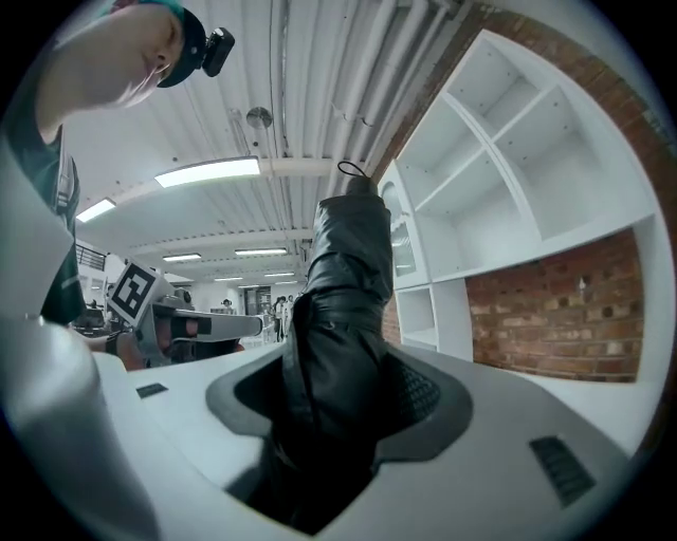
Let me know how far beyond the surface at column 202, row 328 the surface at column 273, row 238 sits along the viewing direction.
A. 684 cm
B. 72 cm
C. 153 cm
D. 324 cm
D. 324 cm

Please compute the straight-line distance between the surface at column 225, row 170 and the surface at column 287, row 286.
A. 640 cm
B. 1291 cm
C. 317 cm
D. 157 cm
C. 317 cm

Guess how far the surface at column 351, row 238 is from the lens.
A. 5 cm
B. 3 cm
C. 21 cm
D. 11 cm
D. 11 cm

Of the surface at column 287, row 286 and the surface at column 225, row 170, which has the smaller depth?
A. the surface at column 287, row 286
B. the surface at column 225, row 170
B. the surface at column 225, row 170

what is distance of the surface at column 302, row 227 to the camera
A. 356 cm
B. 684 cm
A. 356 cm

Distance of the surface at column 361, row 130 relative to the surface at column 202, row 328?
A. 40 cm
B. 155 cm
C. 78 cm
B. 155 cm

